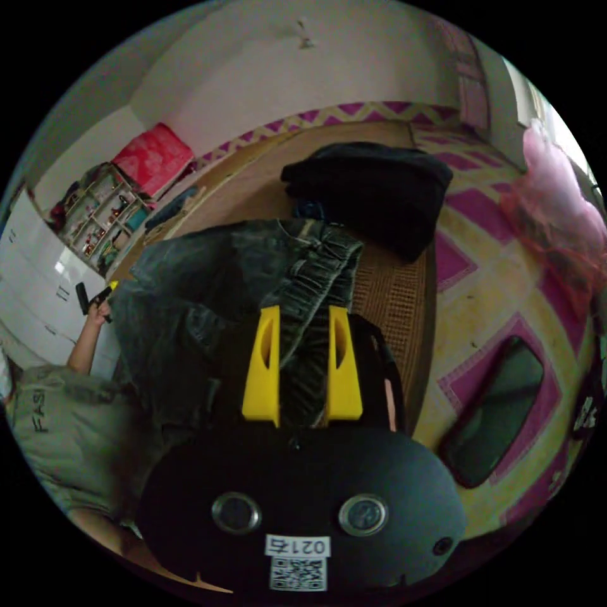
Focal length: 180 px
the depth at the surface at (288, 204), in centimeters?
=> It's roughly 45.2 cm from the lens.
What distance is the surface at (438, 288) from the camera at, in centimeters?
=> Approximately 22.6 cm.
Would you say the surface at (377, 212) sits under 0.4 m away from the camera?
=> Yes.
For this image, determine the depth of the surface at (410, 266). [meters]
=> Roughly 0.258 m from the viewpoint.
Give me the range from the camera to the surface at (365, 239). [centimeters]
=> Estimated at 30.8 cm.
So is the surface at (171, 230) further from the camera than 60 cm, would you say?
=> Yes.
